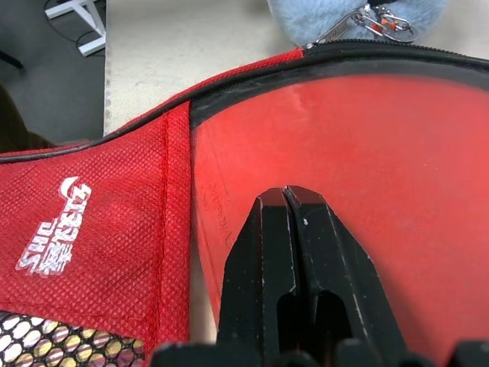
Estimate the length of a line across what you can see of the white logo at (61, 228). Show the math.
Physical span ≈ 3.1 cm
Edges: (37, 272), (86, 185)
Span in the image = √((86 − 37)² + (272 − 185)²) = 100 px
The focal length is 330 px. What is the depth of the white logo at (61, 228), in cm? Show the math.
Depth = focal length × physical span ÷ span in the image = 330 × 3.1 ÷ 100 = 10.2 cm
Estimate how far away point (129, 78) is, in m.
0.181
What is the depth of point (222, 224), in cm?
10.5
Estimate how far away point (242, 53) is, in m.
0.185
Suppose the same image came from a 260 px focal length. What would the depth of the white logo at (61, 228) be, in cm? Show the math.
Depth = focal length × physical span ÷ span in the image = 260 × 3.1 ÷ 100 = 8.1 cm
